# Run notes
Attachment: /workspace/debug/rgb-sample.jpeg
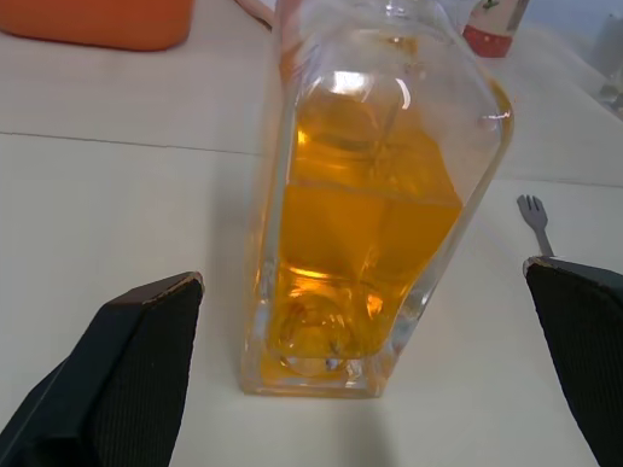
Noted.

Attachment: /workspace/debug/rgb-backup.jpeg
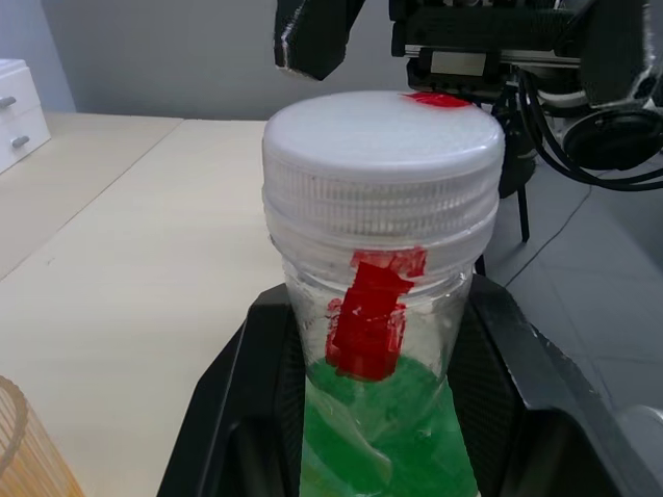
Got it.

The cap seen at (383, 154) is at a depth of 5.4 centimeters.
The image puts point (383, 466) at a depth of 8.8 centimeters.
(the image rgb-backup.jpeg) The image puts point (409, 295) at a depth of 6.1 centimeters.
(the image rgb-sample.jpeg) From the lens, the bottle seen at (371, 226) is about 12.1 centimeters away.
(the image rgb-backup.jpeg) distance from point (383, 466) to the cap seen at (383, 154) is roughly 6.8 centimeters
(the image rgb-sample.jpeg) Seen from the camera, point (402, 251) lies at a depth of 12.5 centimeters.
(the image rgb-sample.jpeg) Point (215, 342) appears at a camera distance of 18.3 centimeters.
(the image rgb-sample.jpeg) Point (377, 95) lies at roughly 9.8 centimeters from the camera.
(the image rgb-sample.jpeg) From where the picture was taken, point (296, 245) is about 12.6 centimeters away.
